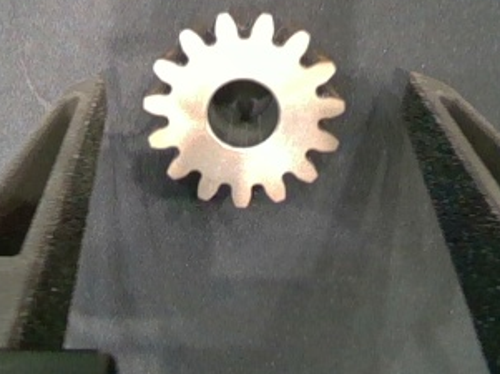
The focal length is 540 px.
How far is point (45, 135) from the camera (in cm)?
10.1
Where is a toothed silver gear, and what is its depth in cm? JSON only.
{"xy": [240, 59], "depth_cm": 10.9}
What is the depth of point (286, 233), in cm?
14.6
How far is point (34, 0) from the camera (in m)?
0.14
